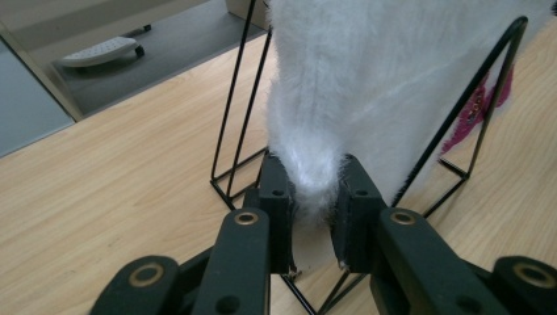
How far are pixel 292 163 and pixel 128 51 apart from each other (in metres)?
1.846

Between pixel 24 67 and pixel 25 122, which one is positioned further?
pixel 25 122

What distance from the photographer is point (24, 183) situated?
0.316 meters

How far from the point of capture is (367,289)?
213 mm

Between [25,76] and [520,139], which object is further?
[25,76]

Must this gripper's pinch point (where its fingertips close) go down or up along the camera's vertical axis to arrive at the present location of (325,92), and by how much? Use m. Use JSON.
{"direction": "up", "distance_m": 0.026}

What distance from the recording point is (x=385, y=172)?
11.9 cm

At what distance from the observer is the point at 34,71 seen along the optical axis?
1.051 metres

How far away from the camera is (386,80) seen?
92 millimetres

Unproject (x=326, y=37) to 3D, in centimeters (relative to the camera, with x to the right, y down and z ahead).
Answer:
(1.3, -3.2, 7.6)

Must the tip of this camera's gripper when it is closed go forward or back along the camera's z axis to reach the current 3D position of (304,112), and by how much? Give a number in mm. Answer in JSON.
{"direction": "back", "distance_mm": 29}

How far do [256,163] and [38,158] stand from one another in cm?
26.9

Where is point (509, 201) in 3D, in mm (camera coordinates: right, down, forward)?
(200, 38, 246)

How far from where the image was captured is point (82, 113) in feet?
4.495

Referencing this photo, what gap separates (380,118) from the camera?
0.322 feet

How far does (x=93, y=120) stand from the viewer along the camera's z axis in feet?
1.242

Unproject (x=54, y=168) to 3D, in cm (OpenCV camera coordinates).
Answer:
(-25.9, 1.3, 32.7)

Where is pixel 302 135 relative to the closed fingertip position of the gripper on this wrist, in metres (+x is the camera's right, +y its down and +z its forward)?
(-0.002, -0.014, -0.026)

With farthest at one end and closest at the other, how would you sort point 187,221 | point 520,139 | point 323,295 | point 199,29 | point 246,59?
1. point 199,29
2. point 246,59
3. point 520,139
4. point 187,221
5. point 323,295

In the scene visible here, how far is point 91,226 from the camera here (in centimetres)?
27.1

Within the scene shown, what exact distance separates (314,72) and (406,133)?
1.92 inches

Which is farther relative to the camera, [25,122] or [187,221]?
[25,122]

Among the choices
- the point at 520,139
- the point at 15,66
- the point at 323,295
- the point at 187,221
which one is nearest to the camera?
the point at 323,295

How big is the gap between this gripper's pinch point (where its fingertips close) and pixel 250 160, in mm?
195

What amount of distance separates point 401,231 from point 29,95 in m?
1.428

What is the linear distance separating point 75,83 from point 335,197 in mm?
1912

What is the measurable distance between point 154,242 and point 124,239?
3.0 cm
